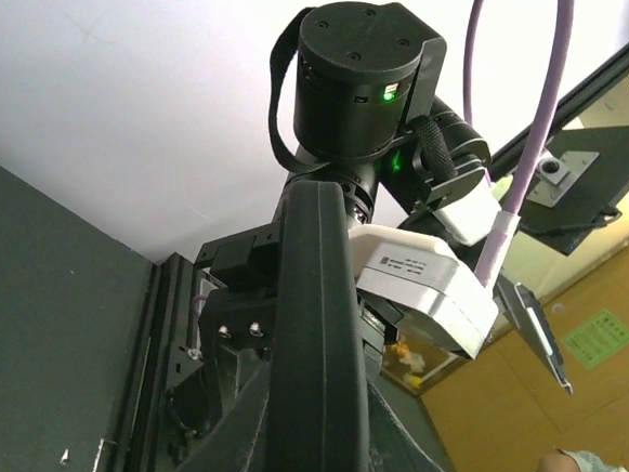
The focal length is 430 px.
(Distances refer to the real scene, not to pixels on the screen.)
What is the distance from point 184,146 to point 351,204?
0.470 meters

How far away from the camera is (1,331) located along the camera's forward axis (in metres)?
0.393

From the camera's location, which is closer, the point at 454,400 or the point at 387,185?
the point at 387,185

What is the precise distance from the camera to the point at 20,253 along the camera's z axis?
1.549 ft

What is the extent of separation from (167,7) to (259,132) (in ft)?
0.676

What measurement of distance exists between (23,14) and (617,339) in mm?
3803

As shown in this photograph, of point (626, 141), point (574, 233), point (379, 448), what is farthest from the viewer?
point (626, 141)

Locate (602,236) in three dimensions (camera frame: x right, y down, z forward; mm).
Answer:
(2354, 4, 3488)

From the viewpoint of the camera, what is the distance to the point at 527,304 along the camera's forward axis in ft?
2.138

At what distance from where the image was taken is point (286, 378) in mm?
66

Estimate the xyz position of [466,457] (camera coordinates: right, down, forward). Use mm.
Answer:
(1183, 1729, 3310)

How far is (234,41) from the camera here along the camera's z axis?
1.913ft

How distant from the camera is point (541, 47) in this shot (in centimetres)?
67.8

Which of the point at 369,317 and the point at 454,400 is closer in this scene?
the point at 369,317

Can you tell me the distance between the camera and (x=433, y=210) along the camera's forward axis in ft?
0.911

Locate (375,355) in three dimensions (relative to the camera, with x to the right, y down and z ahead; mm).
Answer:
(32, 63, 225)

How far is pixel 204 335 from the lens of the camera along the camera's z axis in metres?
0.209

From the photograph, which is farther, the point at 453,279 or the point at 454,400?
the point at 454,400

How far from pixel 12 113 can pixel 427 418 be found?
387.5 cm

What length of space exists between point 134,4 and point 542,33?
23.69 inches

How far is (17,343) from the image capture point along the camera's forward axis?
1.306 feet

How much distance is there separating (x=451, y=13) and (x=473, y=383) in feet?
11.820

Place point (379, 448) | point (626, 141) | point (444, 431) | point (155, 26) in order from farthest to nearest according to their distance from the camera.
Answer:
1. point (444, 431)
2. point (626, 141)
3. point (155, 26)
4. point (379, 448)
